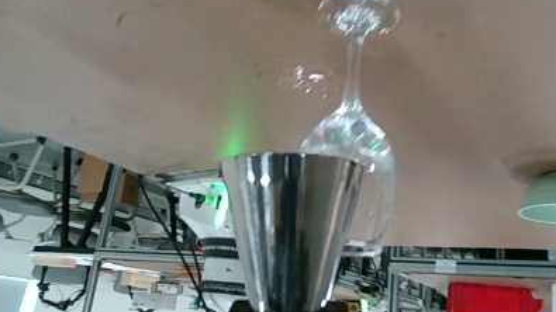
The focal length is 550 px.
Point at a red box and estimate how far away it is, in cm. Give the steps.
Position in the image: (496, 302)
Endpoints: (446, 301), (540, 308)
Apparent span = sqrt((540 - 446)^2 + (308 - 301)^2) = 94 px
Real span ≈ 39.5 cm
Distance from the camera = focal length * real span / apparent span = 550 * 39.5 / 94 = 231.1 cm
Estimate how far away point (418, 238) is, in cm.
145.6
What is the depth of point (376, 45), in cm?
50.5
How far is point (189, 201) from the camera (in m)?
1.041
